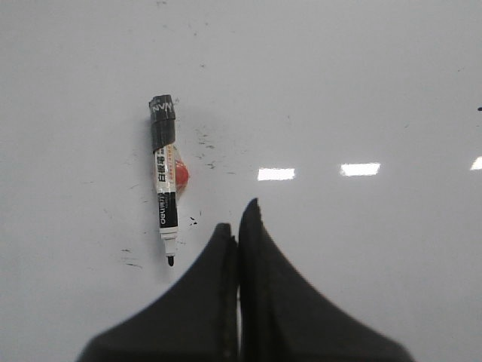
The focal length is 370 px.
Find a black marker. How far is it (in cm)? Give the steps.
Location: (163, 116)
Edges: (161, 96), (173, 259)
Size in pixels = sqrt((173 - 161)^2 + (259 - 96)^2) = 163 px
True size: about 13.0 cm
Distance = focal length * true size / size in pixels = 370 * 13.0 / 163 = 29.5 cm
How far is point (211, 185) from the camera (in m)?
0.325
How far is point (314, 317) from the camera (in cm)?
6.8
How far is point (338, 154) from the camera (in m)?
0.331
